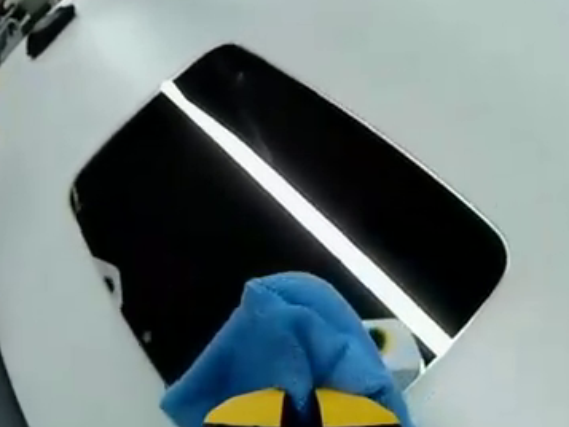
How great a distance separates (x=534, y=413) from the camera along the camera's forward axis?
0.098m

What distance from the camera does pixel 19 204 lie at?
9.22 inches

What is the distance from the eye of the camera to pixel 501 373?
0.111 meters

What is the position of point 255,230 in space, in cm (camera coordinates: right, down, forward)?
(-1.4, 0.8, 16.0)

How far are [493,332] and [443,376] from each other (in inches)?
1.16

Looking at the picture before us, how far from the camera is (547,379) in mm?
102

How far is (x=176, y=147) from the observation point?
0.193 metres

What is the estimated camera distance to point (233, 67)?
0.207 metres

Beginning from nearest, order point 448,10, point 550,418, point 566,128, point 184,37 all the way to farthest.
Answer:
point 550,418 < point 566,128 < point 448,10 < point 184,37

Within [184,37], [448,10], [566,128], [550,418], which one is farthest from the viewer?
[184,37]

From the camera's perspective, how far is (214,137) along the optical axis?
18.8 cm

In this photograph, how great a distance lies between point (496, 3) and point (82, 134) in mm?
350

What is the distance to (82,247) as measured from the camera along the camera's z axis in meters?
0.192

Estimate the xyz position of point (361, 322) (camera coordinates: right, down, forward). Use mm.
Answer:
(30, 43, 126)

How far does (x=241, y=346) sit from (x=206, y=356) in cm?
1.8

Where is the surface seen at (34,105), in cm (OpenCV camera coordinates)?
(-28.8, -13.1, 29.5)

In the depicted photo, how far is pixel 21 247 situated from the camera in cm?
21.4

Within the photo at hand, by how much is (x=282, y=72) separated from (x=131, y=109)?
0.390 ft

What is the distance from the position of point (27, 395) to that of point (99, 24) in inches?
15.74

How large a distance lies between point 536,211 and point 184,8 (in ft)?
1.062

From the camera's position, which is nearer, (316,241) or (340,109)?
(316,241)

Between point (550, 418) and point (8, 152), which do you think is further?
point (8, 152)

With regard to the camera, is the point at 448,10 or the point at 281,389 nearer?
the point at 281,389
